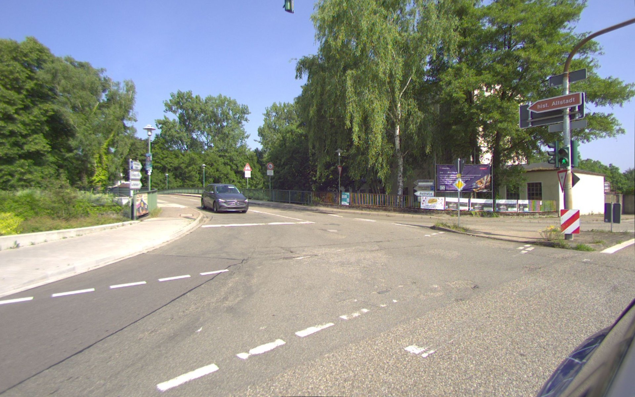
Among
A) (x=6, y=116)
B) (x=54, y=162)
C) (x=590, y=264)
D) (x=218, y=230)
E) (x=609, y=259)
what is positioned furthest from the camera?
(x=54, y=162)

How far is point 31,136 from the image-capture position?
33.4 meters

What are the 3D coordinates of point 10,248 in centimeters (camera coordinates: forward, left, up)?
(720, 665, -113)

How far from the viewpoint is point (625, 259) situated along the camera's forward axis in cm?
776

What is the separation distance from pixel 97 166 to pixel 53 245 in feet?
114

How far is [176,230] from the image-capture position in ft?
33.4

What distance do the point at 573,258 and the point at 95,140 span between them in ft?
137

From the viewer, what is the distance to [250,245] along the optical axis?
8.69 metres

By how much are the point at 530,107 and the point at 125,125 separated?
136ft

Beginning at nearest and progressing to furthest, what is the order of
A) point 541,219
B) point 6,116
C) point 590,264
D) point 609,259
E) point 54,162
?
point 590,264 < point 609,259 < point 541,219 < point 6,116 < point 54,162

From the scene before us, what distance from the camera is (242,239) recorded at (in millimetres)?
9541

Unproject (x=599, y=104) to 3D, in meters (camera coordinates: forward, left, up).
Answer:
(18.14, -15.84, 4.79)

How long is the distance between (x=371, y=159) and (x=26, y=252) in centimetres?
1977

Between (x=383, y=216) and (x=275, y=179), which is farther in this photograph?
(x=275, y=179)

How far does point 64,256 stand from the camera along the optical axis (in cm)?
644

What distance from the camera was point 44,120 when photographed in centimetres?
3684

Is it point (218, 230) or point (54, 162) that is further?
point (54, 162)

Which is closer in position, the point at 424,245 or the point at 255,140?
the point at 424,245

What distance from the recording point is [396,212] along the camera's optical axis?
2104cm

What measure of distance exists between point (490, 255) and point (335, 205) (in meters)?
15.6

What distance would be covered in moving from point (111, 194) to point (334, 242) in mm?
23158

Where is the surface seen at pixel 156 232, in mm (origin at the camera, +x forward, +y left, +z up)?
(9534, 4553, -1065)

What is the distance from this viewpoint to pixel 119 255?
23.1 ft
